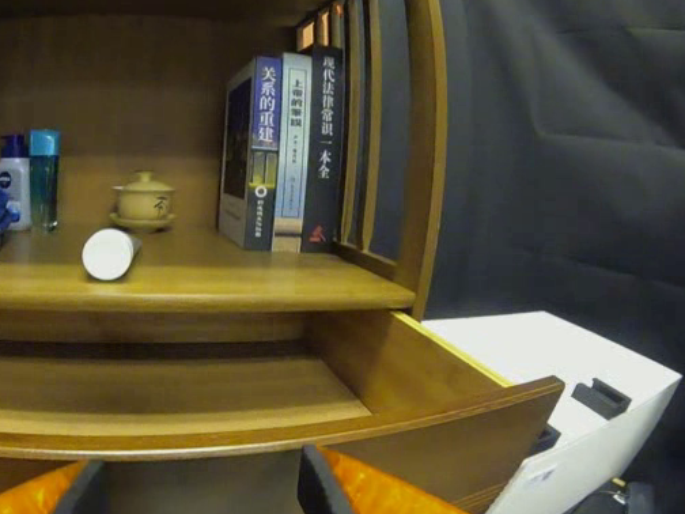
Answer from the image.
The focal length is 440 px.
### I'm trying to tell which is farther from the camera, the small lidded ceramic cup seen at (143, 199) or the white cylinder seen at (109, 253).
the small lidded ceramic cup

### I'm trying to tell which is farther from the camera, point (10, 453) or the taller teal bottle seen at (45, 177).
the taller teal bottle seen at (45, 177)

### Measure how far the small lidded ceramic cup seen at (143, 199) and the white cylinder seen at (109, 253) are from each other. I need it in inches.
about 9.6 in

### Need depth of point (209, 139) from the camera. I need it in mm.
about 611 mm

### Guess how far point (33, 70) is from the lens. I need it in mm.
about 469 mm

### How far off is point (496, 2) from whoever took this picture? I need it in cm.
about 117.9 cm

